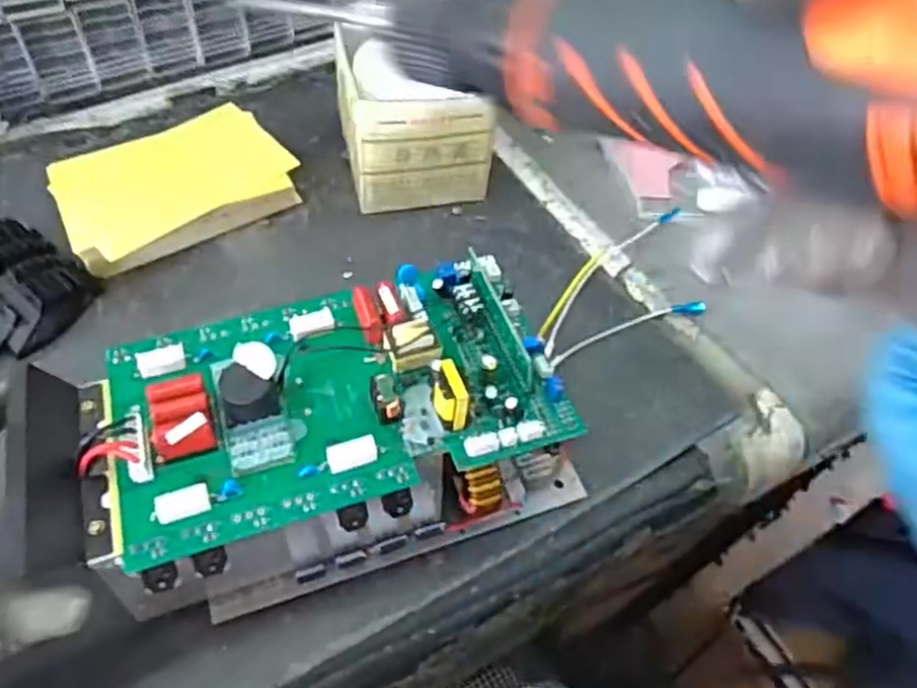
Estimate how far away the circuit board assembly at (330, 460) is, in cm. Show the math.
Endpoints: (10, 523), (562, 379)
Physical span ≈ 31.4 cm
Span in the image = sqrt((562 - 10)^2 + (523 - 379)^2) = 570 px
Focal length ≈ 740 px
Distance = focal length * physical span / span in the image = 740 * 31.4 / 570 = 40.8 cm
